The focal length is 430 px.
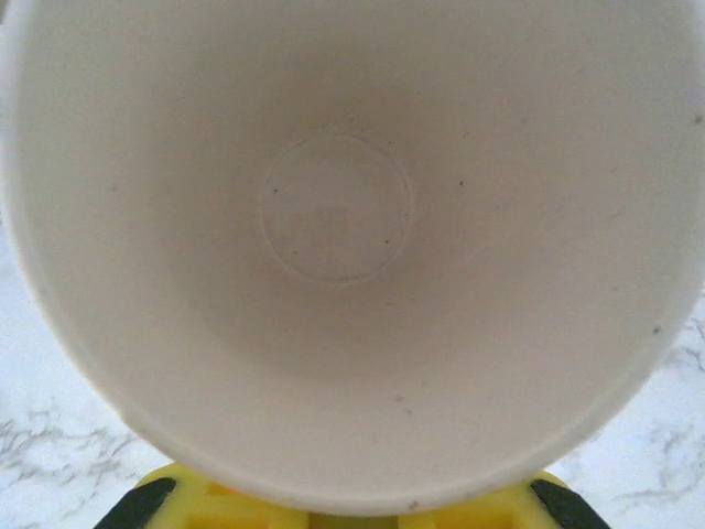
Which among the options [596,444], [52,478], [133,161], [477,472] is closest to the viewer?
[477,472]

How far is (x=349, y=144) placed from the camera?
0.142 meters

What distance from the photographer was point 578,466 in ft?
0.697

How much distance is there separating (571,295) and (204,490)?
2.40 inches

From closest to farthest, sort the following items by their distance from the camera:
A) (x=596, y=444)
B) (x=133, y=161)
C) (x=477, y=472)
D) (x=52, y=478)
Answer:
(x=477, y=472)
(x=133, y=161)
(x=52, y=478)
(x=596, y=444)

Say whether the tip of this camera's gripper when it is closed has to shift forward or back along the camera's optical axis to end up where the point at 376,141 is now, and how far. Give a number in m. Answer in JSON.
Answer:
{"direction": "forward", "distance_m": 0.046}

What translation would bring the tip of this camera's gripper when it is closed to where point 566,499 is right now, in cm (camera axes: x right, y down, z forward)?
(2.9, -0.4, -3.4)

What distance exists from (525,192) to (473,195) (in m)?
0.019

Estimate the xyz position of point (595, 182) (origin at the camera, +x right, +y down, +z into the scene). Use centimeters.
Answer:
(3.9, -1.4, 6.9)

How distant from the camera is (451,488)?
5.0 centimetres

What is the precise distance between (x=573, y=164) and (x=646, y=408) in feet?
0.655

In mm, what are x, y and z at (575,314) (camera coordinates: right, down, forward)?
(33, 7, 63)

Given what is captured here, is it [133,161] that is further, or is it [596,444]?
[596,444]

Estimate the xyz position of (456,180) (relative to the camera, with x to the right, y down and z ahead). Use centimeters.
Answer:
(2.6, -2.2, 10.9)

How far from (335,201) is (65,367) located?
14.6cm

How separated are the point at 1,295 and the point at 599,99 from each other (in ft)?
0.754

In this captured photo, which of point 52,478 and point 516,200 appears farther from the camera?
point 52,478

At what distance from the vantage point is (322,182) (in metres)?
0.143

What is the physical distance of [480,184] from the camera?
0.099 m

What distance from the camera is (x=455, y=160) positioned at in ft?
0.354

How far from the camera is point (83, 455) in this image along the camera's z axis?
7.55 inches

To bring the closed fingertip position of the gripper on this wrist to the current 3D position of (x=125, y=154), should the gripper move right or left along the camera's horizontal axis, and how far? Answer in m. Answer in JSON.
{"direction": "left", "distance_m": 0.037}

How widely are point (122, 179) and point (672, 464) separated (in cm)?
27.2

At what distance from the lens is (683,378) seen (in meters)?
0.216

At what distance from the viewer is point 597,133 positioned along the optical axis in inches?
2.68

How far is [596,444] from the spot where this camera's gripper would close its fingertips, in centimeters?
17.8

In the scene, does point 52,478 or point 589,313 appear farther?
point 52,478
